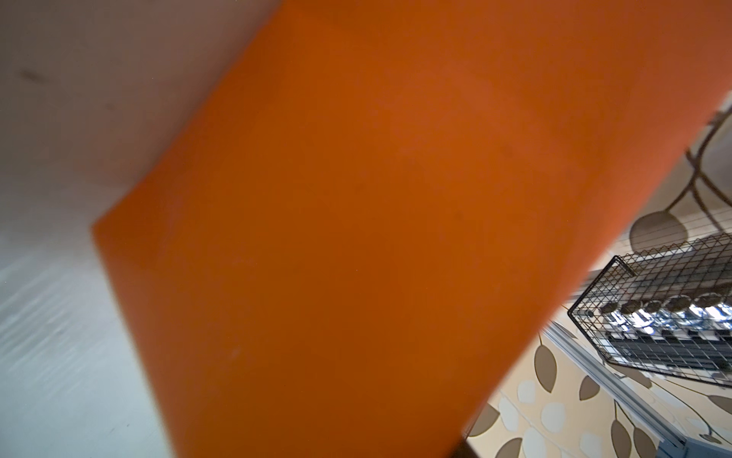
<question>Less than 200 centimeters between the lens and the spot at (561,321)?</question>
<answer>yep</answer>
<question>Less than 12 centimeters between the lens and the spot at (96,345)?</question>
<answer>yep</answer>
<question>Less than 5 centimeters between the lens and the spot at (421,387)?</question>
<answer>nope</answer>
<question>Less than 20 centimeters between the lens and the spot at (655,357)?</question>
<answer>nope</answer>
